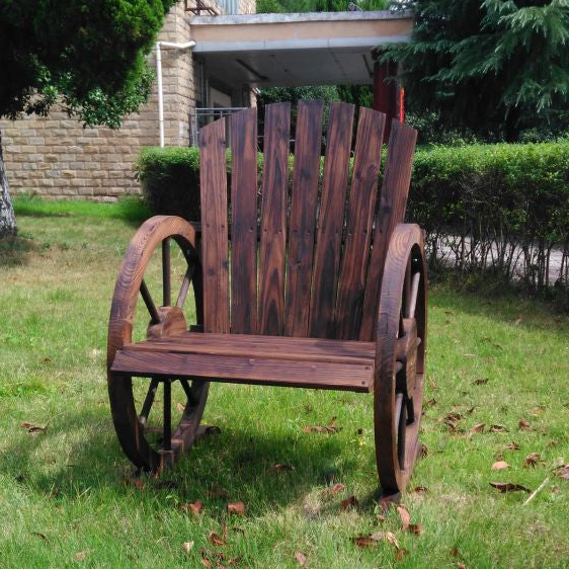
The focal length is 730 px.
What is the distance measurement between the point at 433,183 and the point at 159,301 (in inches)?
109

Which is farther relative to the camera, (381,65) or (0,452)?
(381,65)

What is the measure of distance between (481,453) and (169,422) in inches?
51.5

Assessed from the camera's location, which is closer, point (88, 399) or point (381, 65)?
point (88, 399)

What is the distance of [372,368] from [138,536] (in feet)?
3.02

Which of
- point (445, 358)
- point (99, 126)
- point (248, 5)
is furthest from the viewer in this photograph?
point (248, 5)

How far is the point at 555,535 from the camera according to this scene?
2359 mm

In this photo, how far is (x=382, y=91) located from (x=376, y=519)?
47.4 ft

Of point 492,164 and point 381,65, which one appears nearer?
point 492,164

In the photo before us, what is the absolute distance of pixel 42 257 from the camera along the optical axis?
8.25m

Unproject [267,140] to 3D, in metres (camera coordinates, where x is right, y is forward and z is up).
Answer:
(-0.07, 3.23, 0.64)

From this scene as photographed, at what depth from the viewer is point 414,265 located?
3.00 m

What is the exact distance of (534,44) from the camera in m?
9.93

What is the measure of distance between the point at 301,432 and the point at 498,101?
8734 millimetres

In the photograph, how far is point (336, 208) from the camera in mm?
3175

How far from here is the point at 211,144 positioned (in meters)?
3.21

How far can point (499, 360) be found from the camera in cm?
458

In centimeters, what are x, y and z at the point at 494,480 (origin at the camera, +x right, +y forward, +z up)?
(81, 281, -75)

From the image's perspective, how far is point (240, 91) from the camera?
2145cm

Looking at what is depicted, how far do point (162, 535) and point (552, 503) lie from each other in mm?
1373

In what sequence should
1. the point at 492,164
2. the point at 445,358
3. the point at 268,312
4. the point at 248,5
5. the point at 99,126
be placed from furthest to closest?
the point at 248,5 → the point at 99,126 → the point at 492,164 → the point at 445,358 → the point at 268,312

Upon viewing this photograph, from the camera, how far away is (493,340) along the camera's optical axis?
16.7 ft

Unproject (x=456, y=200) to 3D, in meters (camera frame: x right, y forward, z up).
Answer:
(1.59, 6.77, 0.77)
